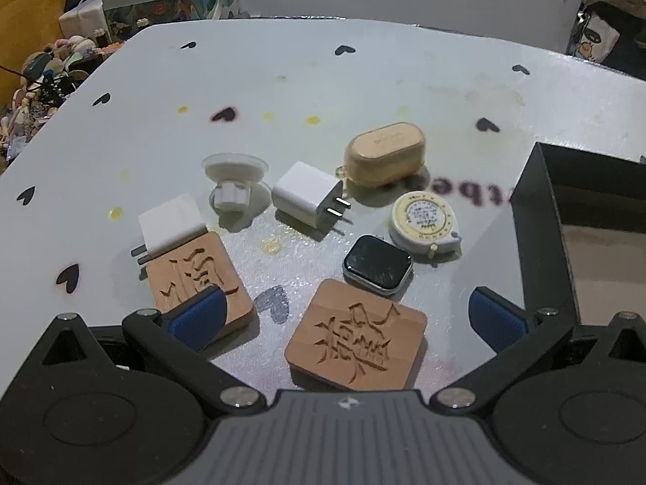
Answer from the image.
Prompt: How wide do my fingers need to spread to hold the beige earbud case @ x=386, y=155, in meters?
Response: I'd put it at 0.048 m.

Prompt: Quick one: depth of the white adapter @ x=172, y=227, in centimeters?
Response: Somewhere near 25.6 cm.

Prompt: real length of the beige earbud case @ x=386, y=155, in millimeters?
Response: Roughly 73 mm.

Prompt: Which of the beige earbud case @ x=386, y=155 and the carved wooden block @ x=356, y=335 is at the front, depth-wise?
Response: The carved wooden block, it seems.

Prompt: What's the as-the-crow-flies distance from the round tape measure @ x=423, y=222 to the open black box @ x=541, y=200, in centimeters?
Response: They're about 9.1 cm apart.

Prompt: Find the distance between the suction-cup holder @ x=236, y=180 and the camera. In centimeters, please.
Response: About 28.2 cm from the camera.

